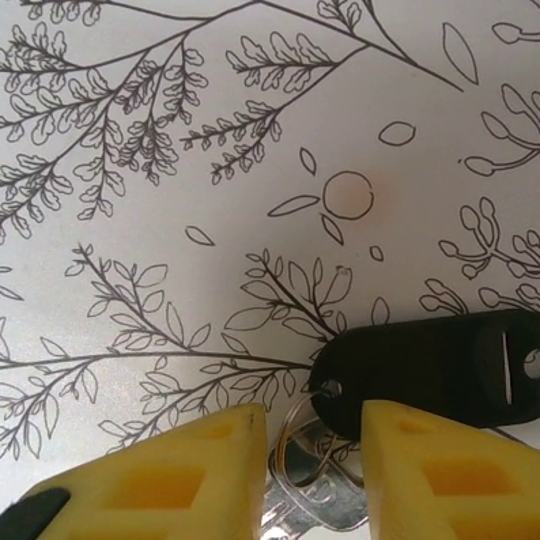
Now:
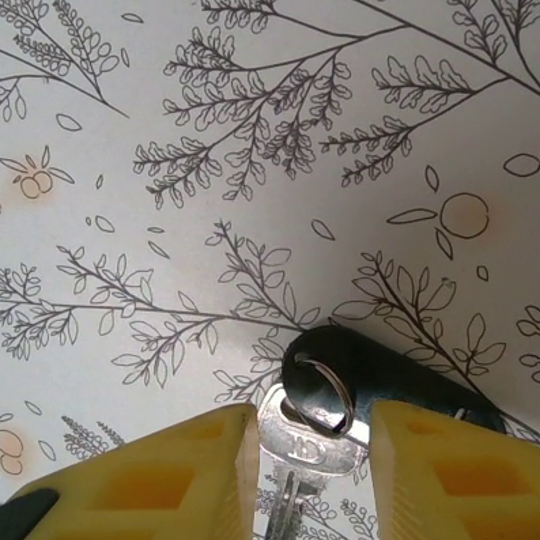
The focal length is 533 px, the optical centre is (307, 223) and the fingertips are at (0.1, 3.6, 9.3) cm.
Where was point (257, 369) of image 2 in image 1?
[150, 410]
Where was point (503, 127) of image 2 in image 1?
[372, 96]
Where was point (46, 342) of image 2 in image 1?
out of view
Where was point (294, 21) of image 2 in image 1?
[131, 8]
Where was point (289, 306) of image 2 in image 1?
[175, 329]
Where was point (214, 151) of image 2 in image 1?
[59, 166]
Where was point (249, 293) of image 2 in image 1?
[126, 323]
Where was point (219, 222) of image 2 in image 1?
[78, 247]
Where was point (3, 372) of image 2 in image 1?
out of view
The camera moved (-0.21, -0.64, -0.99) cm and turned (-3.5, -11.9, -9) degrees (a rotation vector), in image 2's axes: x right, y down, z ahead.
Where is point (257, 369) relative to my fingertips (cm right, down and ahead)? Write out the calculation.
In image 1: (150, 410)
Lens distortion: small
Corrected for the turn = (150, 410) rotated by (3.5, 11.9, 9) degrees = (243, 350)
Disparity in y = 350 - 369 = -19 px
Pixels from centre = 350 - 223 = 127 px
Depth = (focal length * move down - pixels from centre * move ahead) / disparity = (533 * (-0.64) - 127 * (-0.99)) / (-19) = (-341.12 - (-125.73)) / (-19) = -215.39 / (-19) = 11.3 cm
Right of the camera = (x - centre x) * depth / focal length = (257 - 307) * 11.3 / 533 = -1.1 cm
Down from the camera = (y - centre y) * depth / focal length = (369 - 223) * 11.3 / 533 = 3.1 cm
From the fingertips = (right, down, depth) - fingertips = (-1.1, 3.1, 11.3) - (0.1, 3.6, 9.3) = (-1.2, -0.5, 2.0) cm
Would the fingertips close on that exact spot? no
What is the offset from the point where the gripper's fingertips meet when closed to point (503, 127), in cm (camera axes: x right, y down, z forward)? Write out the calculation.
In image 1: (372, 96)
Lens distortion: small
Corrected for the turn = (372, 96) rotated by (3.5, 11.9, 9) degrees = (514, 75)
Disparity in y = 75 - 127 = -52 px
Pixels from centre = 75 - 223 = -148 px
Depth = (focal length * move down - pixels from centre * move ahead) / disparity = (533 * (-0.64) - (-148) * (-0.99)) / (-52) = (-341.12 - 146.52) / (-52) = -487.64 / (-52) = 9.4 cm
Right of the camera = (x - centre x) * depth / focal length = (503 - 307) * 9.4 / 533 = 3.5 cm
Down from the camera = (y - centre y) * depth / focal length = (127 - 223) * 9.4 / 533 = -1.7 cm
From the fingertips = (right, down, depth) - fingertips = (3.5, -1.7, 9.4) - (0.1, 3.6, 9.3) = (3.4, -5.3, 0.1) cm
Would the fingertips close on that exact spot? no
